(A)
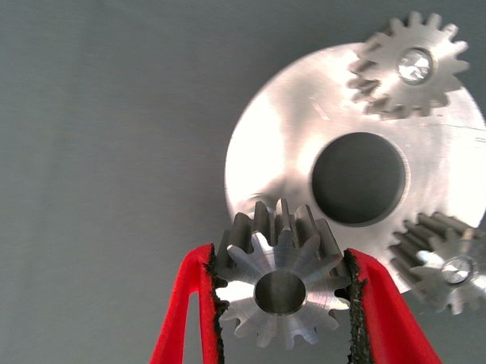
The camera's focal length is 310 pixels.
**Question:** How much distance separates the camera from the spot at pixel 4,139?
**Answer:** about 17.1 centimetres

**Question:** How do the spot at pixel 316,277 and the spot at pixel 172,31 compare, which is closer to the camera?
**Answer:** the spot at pixel 316,277

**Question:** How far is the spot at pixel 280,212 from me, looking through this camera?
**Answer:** about 10.5 centimetres

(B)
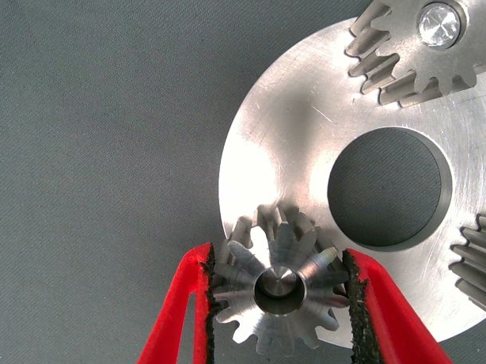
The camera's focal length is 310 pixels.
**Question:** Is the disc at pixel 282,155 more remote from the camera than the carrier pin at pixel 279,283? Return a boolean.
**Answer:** true

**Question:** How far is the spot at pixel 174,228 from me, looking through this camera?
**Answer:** about 12.9 centimetres

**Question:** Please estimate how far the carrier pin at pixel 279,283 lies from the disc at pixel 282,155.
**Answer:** about 4.8 centimetres

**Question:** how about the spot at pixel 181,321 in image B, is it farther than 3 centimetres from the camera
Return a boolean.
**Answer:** true

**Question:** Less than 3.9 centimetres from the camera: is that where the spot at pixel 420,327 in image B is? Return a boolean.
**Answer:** false

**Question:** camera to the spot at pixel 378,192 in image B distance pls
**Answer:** about 12.5 centimetres

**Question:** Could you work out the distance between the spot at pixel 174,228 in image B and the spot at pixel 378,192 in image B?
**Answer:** about 8.5 centimetres

